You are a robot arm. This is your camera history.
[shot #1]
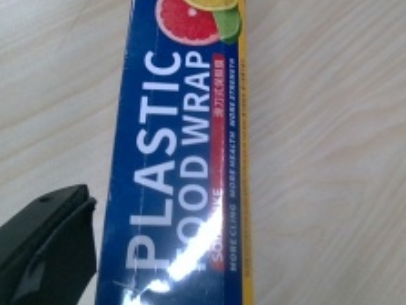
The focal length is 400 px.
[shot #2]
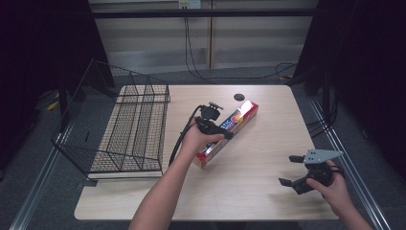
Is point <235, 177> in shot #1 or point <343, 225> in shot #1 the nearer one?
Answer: point <235, 177> in shot #1
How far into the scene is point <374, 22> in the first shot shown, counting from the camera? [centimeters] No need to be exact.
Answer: approx. 27 cm
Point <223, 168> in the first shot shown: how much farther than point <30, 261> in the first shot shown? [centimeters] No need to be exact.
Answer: approx. 7 cm
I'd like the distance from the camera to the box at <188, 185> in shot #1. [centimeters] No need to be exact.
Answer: approx. 14 cm
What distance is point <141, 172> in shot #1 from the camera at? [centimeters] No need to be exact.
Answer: approx. 14 cm
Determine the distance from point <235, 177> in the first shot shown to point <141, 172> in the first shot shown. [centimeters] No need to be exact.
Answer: approx. 3 cm
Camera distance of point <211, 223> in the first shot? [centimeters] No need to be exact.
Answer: approx. 13 cm
